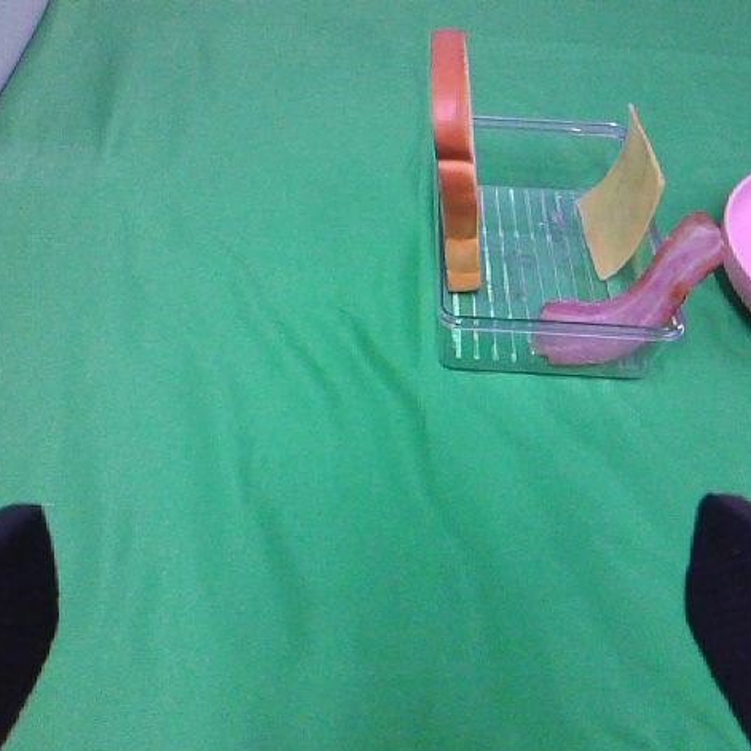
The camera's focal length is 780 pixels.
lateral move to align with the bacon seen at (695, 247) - 180mm right.
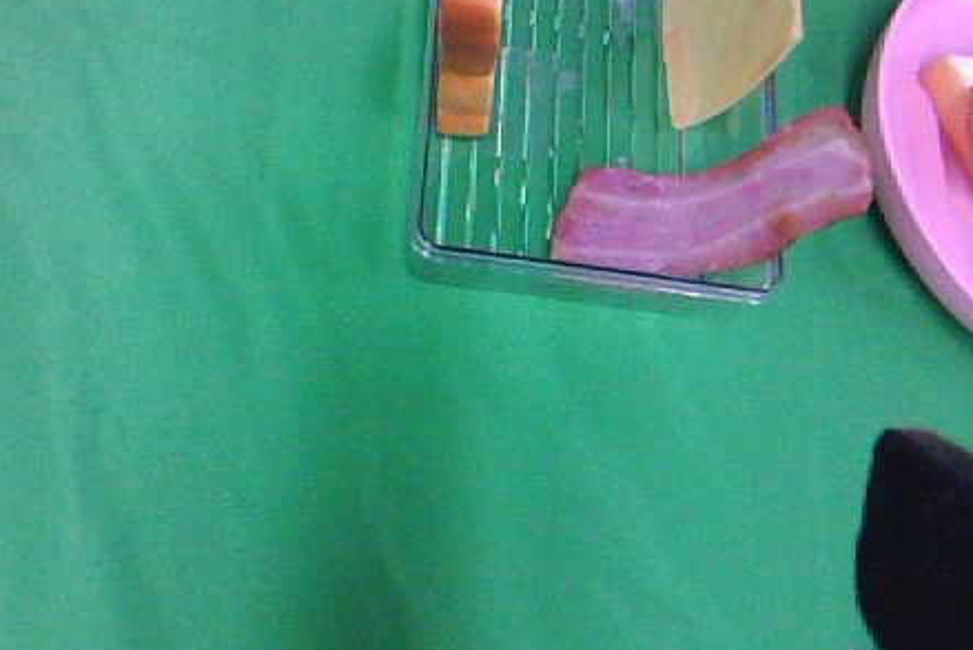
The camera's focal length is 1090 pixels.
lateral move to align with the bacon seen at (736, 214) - 124mm right.
